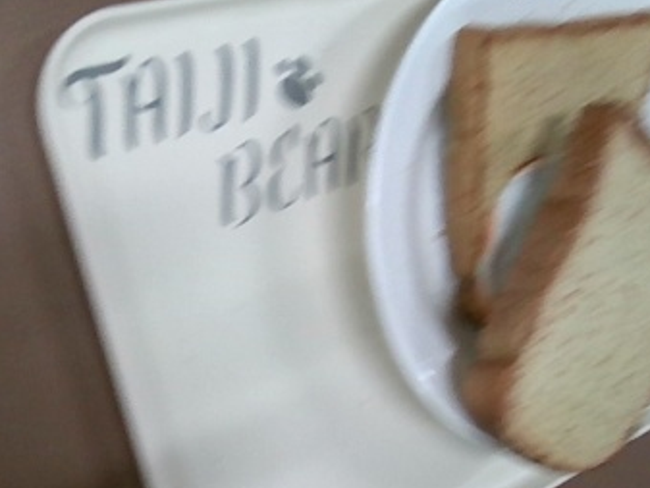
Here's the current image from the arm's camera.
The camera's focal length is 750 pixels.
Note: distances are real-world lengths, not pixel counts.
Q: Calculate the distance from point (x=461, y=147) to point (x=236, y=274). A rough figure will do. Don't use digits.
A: Eleven centimetres
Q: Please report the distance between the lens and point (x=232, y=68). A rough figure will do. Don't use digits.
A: Thirty centimetres
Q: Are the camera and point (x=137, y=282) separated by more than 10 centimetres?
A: Yes
